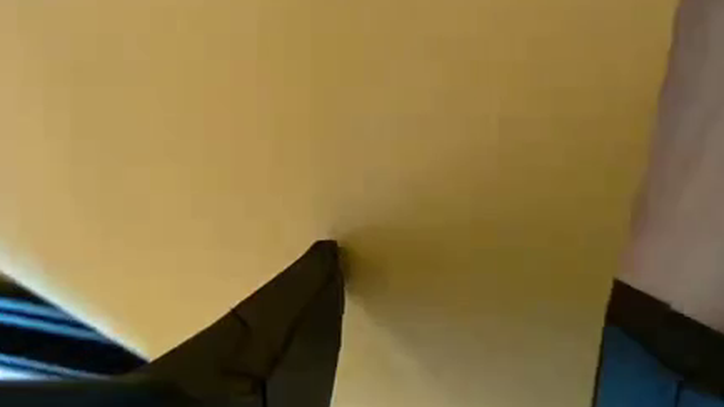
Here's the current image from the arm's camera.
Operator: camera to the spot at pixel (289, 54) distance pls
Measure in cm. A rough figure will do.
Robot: 11 centimeters.
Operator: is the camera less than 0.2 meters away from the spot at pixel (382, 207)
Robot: Yes.
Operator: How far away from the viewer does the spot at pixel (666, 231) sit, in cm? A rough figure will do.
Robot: 14 centimeters.
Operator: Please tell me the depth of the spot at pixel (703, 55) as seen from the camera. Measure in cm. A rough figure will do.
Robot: 11 centimeters.
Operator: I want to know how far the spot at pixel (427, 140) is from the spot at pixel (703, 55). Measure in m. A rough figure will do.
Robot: 0.06 meters.
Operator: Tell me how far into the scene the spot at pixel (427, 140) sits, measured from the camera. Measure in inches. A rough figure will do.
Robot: 4 inches.
